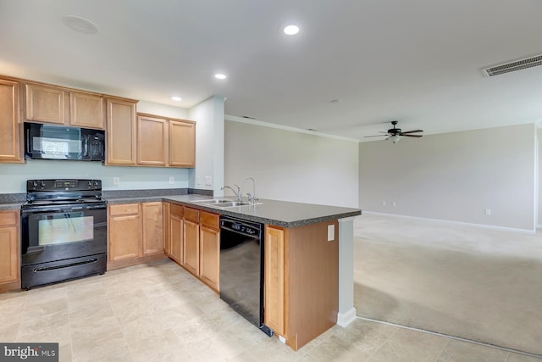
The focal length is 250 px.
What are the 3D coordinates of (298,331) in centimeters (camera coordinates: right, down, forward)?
(20, 110, 183)

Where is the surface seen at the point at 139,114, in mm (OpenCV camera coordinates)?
(-1942, -987, 3689)

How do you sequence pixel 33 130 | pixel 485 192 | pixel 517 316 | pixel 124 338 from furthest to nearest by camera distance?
1. pixel 485 192
2. pixel 33 130
3. pixel 517 316
4. pixel 124 338

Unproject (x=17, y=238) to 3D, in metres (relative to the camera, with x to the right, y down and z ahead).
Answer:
(-2.75, 0.63, 2.72)

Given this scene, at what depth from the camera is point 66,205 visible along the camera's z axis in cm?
293

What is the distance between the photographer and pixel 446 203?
6.82 meters

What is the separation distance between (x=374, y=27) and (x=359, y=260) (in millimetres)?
3036

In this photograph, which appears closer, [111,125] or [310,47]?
[310,47]

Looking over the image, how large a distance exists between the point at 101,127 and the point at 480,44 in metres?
4.38

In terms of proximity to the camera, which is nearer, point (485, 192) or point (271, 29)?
point (271, 29)

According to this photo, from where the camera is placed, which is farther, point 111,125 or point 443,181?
point 443,181

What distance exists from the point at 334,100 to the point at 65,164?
400 cm

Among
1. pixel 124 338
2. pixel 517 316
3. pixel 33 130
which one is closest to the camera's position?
pixel 124 338

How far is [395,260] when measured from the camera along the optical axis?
379 cm

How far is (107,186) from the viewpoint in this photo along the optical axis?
3.71m

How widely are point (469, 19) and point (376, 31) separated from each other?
0.67 meters

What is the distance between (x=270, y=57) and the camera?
2.59 m

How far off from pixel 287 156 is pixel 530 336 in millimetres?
4964

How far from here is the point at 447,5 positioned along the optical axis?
1790mm

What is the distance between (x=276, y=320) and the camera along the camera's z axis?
186 cm

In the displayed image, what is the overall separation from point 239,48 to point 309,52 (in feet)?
2.27

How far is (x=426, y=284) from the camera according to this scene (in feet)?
9.75

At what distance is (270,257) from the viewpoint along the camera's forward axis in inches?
74.2
